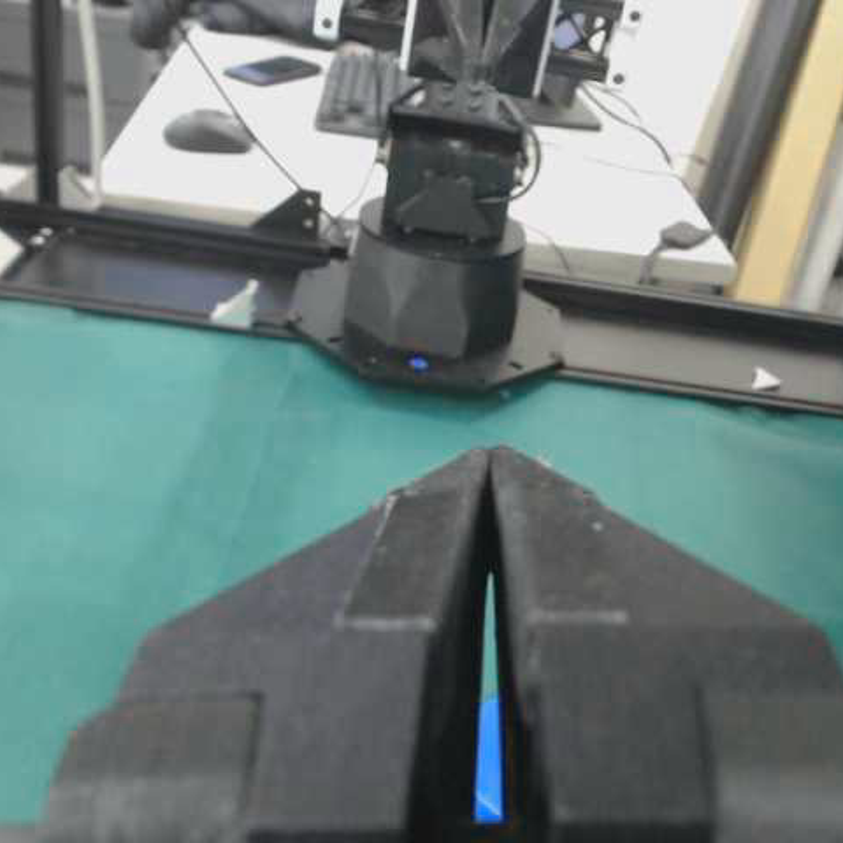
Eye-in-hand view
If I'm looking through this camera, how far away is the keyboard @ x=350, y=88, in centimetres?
137.9 centimetres.
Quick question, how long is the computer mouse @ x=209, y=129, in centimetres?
7.9 centimetres.
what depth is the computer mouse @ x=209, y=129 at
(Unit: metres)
1.114 metres.
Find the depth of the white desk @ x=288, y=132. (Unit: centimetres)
120.5 centimetres.
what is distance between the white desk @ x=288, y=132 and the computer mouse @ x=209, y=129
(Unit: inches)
4.4 inches.
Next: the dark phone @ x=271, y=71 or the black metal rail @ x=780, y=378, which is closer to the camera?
The black metal rail.
